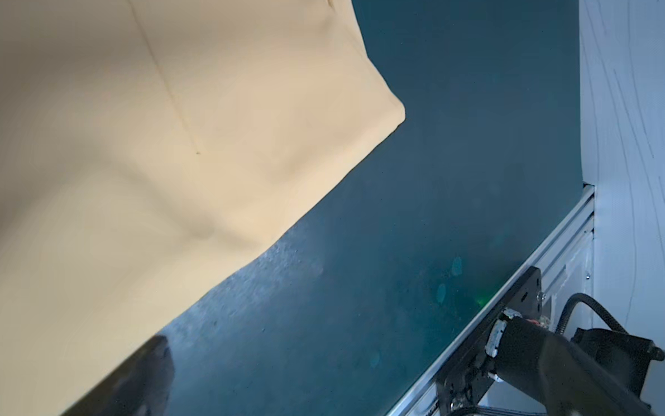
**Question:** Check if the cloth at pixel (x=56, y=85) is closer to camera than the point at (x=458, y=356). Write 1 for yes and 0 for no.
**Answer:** 1

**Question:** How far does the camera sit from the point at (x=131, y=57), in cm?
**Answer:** Roughly 15.8 cm from the viewpoint.

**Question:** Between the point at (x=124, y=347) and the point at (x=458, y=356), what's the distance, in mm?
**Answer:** Looks like 289 mm.

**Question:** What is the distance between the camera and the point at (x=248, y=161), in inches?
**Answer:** Somewhere near 7.9 in.

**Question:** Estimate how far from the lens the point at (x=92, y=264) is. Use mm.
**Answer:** The depth is 171 mm.

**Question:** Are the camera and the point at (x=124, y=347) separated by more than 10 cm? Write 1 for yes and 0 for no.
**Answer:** 1

